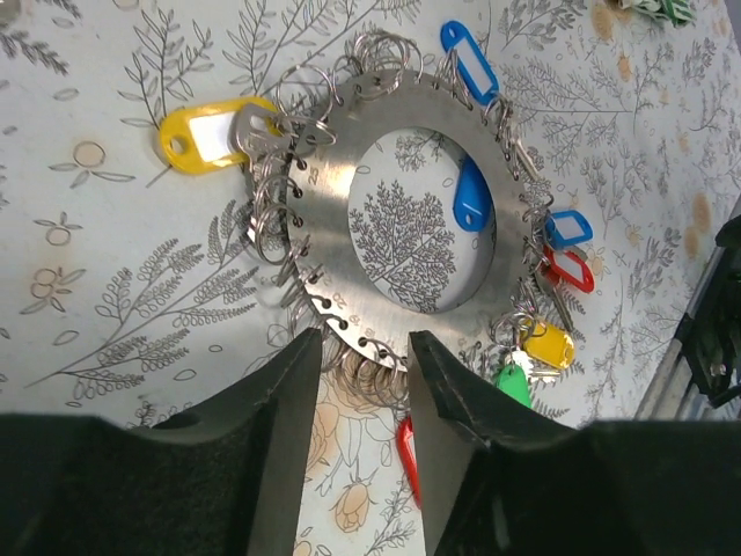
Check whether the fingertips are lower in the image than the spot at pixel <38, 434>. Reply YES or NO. NO
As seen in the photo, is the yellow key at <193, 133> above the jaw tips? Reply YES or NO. YES
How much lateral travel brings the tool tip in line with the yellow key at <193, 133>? Left by 5.9 cm
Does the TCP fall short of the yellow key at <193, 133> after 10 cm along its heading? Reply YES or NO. NO
